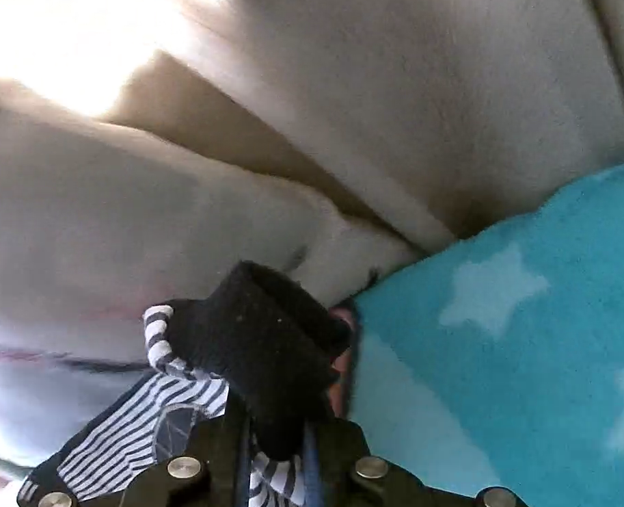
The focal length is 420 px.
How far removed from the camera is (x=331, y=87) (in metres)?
0.176

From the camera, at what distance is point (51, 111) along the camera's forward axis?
5.15 inches

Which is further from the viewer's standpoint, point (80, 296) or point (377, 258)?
point (377, 258)

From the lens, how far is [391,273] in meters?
0.265

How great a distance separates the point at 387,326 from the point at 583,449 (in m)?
0.129

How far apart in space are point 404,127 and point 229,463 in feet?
0.548

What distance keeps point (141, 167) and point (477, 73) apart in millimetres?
148

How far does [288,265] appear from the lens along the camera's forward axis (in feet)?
0.756

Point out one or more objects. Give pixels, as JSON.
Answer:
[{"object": "black cuff", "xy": [268, 345]}]

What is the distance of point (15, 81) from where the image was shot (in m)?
0.125

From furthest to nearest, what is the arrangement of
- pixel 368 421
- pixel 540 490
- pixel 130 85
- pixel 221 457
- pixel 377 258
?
pixel 377 258 > pixel 368 421 > pixel 130 85 > pixel 540 490 > pixel 221 457

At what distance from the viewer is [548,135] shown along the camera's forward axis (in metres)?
0.183

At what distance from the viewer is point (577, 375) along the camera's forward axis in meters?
0.153

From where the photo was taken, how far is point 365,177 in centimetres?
21.7

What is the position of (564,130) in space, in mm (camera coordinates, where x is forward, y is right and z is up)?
(178, 129, 63)

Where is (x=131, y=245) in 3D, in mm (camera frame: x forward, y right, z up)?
(166, -76, 4)

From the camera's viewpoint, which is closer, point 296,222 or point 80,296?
point 80,296

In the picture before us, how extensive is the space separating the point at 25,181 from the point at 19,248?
0.029 m
